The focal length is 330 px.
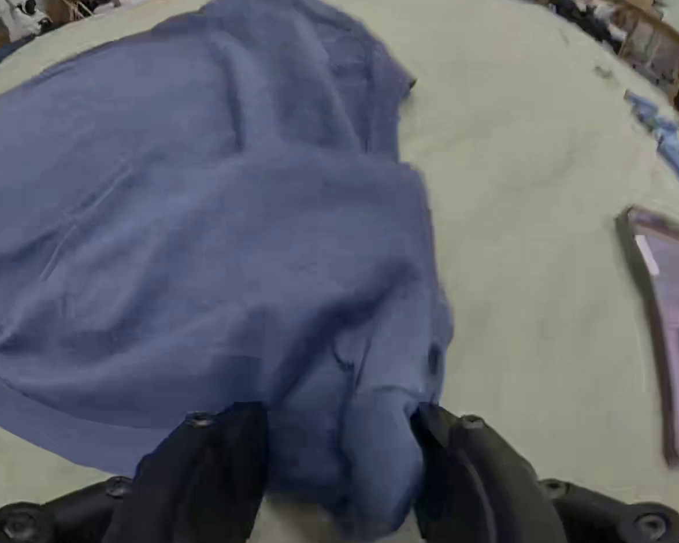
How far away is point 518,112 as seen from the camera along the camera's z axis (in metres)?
0.225

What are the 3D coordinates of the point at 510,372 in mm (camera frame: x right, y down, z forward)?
(71, 43, 121)

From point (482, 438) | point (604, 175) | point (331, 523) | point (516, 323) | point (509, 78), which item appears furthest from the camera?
point (509, 78)

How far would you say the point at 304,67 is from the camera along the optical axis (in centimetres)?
22.5

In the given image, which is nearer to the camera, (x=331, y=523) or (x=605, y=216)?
(x=331, y=523)

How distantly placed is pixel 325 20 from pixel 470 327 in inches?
13.71

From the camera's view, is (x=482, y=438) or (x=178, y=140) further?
(x=178, y=140)

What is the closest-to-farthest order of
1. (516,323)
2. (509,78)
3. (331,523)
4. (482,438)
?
(482,438), (331,523), (516,323), (509,78)

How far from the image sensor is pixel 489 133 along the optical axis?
20.4 centimetres

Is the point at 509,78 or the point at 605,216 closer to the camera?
the point at 605,216

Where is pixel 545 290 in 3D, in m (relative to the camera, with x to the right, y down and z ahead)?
(0.102, 0.010, 0.142)

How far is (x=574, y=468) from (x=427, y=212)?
0.135 metres

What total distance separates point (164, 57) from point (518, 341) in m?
0.391

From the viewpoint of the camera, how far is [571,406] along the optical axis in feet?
0.368

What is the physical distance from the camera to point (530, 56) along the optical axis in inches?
12.09

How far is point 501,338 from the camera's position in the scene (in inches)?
5.10

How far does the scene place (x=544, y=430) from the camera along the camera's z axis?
10.8 cm

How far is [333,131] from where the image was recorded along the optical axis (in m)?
0.188

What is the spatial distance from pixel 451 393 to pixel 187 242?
0.443 feet

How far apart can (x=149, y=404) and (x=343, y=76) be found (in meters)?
0.250

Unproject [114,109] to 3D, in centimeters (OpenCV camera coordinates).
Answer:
(-19.6, -14.0, 21.9)

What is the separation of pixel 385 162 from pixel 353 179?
21 millimetres

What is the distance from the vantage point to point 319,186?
156mm
